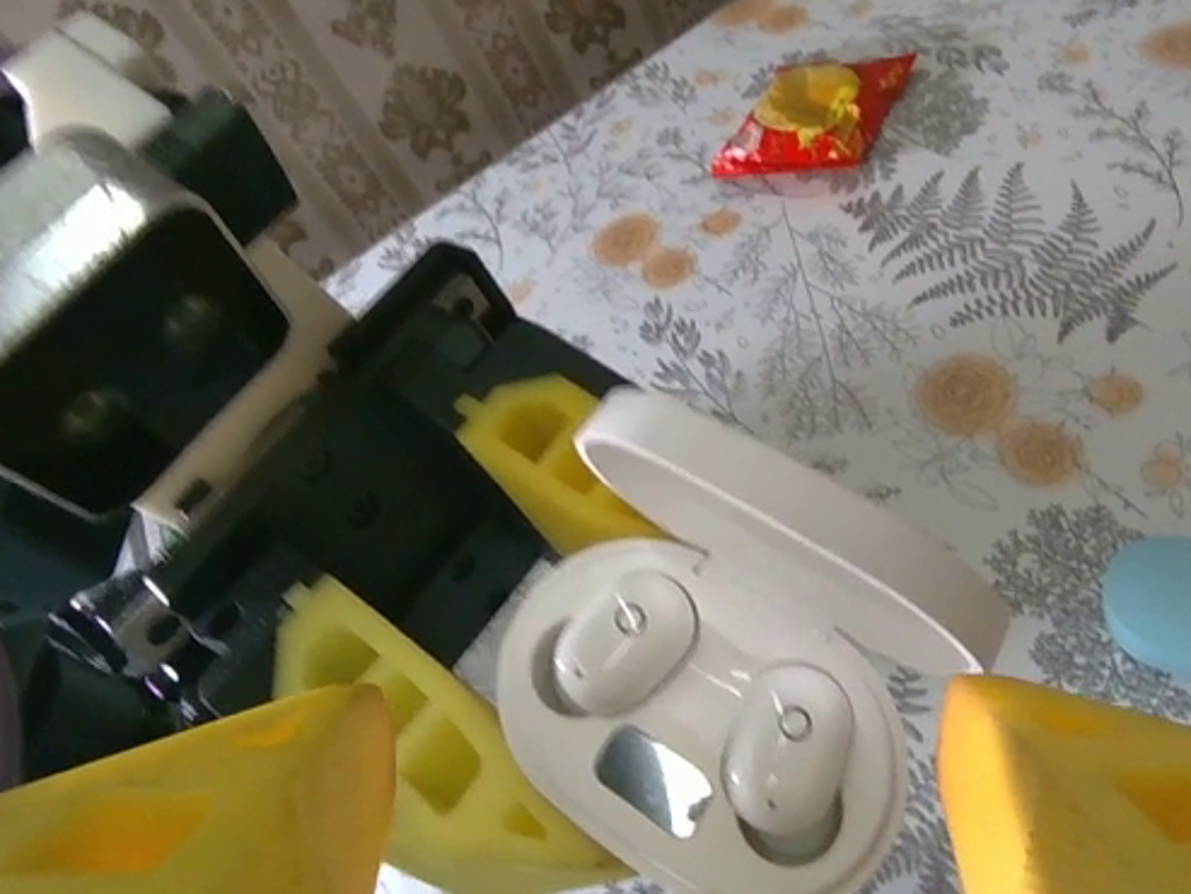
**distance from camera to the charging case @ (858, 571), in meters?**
Around 0.102 m.

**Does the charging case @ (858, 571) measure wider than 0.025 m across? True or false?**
True.

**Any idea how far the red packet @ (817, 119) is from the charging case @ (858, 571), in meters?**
Around 0.436 m.

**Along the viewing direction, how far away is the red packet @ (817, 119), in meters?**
Around 0.505 m.

